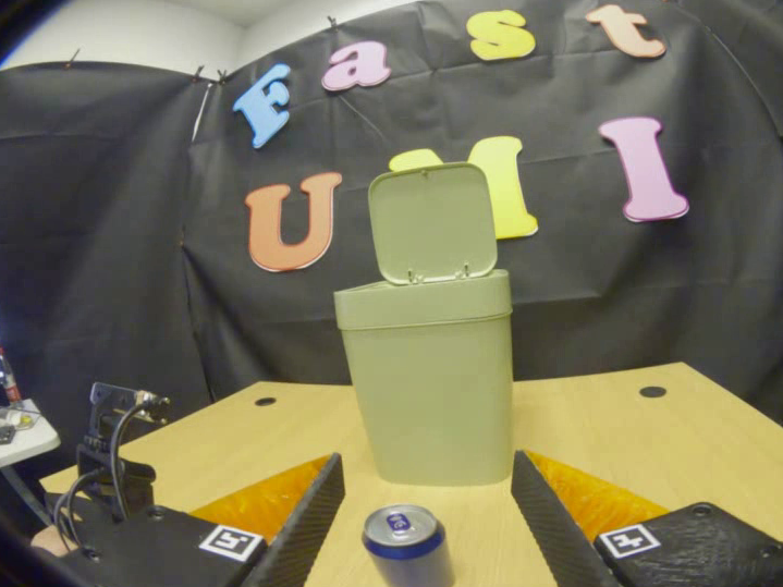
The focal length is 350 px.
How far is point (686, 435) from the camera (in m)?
0.385
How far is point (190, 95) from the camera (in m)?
0.848
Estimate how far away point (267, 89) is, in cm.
89.1
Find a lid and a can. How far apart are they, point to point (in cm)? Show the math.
Lid: pixel (428, 202), depth: about 51.9 cm
Can: pixel (404, 532), depth: about 18.5 cm
Gap in the image plane: about 35.4 cm
Depth gap = 51.9 - 18.5 = 33.4 cm
Distance = sqrt(gap in the image plane^2 + depth gap^2) = sqrt(35.4^2 + 33.4^2) = 48.7 cm
